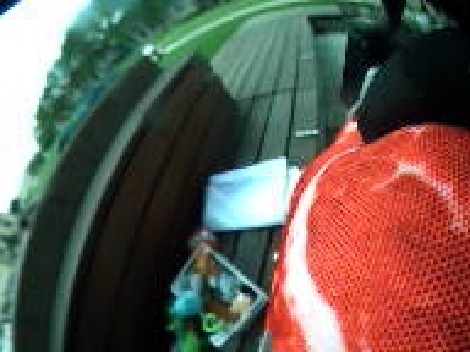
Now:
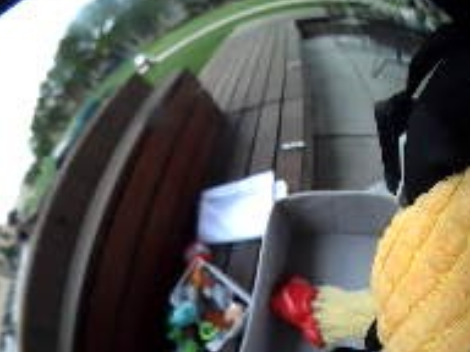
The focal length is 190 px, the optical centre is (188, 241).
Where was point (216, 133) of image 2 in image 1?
[226, 118]
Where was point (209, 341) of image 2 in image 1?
[212, 334]
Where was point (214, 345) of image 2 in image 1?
[217, 339]
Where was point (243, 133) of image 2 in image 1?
[254, 119]
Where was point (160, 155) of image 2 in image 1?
[166, 136]
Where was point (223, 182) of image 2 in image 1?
[233, 167]
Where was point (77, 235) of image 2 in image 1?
[75, 218]
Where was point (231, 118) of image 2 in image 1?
[242, 104]
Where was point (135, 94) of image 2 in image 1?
[142, 78]
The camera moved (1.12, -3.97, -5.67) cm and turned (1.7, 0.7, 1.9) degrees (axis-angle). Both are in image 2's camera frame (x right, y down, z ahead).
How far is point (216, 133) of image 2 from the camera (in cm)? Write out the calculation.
In image 1: (226, 118)
Lens distortion: too large to triangulate
Depth ~ 124.0 cm
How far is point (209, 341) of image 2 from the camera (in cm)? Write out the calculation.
In image 1: (212, 334)
Lens distortion: too large to triangulate
Depth ~ 79.9 cm
